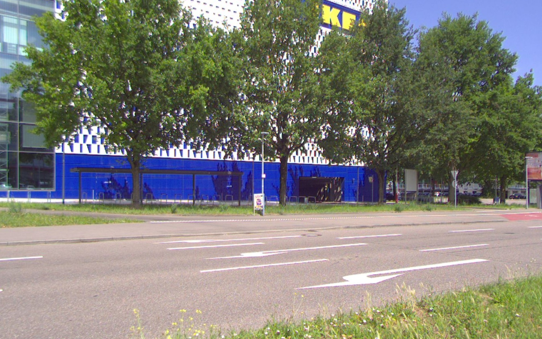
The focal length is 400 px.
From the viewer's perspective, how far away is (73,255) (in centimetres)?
884

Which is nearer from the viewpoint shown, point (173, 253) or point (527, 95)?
point (173, 253)

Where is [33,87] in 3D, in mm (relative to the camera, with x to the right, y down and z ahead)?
(-13740, -4528, 22445)

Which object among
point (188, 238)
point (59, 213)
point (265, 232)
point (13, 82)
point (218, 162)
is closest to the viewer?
point (188, 238)

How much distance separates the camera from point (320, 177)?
55.1m

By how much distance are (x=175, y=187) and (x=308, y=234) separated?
1042 inches

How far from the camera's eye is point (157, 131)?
25199 millimetres

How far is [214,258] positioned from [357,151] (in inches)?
1015

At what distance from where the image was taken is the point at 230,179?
42176 millimetres

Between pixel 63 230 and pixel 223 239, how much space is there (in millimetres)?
5916

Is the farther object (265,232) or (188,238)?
(265,232)

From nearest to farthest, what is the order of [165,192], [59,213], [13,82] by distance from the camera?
[59,213], [13,82], [165,192]

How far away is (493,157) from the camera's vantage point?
139ft

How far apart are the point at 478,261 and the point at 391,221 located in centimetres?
1206

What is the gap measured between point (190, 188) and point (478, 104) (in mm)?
30534

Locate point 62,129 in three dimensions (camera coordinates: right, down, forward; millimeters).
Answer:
(-10773, -1954, 20067)

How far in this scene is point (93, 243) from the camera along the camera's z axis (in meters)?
11.7

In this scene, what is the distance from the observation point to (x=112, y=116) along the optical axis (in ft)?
66.9

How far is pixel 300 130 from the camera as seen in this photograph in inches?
1159

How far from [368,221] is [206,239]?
392 inches

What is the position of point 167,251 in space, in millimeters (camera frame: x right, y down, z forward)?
(-2475, 1890, 9366)

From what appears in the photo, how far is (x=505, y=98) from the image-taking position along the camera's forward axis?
134ft

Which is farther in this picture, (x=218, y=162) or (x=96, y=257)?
(x=218, y=162)
